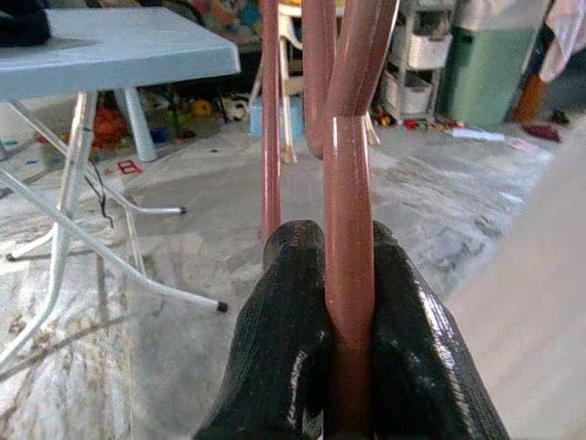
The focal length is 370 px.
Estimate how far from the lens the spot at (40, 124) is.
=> 1.040 meters
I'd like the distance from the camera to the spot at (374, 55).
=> 0.062 meters
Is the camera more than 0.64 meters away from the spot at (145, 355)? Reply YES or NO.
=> YES
